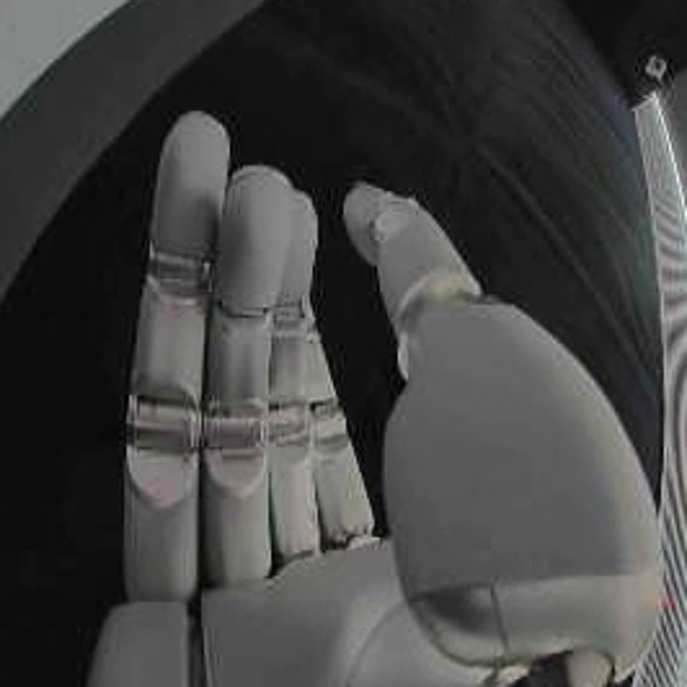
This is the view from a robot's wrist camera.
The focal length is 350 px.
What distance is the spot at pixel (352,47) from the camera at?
About 668 millimetres.
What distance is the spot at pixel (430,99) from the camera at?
About 740 millimetres.
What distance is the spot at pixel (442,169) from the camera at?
About 703 millimetres.
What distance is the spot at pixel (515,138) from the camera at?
About 864 millimetres.
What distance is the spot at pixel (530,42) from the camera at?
About 1095 millimetres.
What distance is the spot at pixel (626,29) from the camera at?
About 1548 millimetres.
